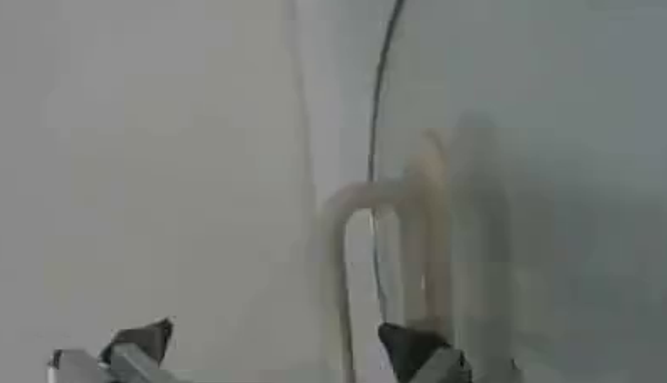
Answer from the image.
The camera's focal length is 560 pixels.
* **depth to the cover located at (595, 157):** 17.9 centimeters
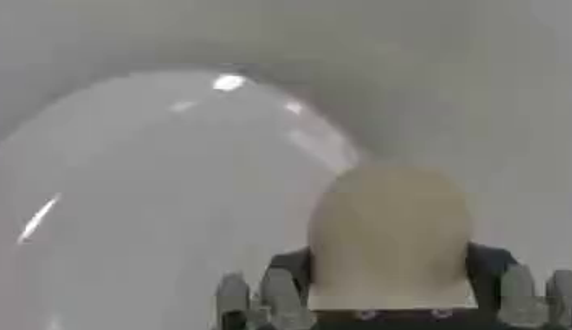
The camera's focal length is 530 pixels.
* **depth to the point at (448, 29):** 44.1 centimeters
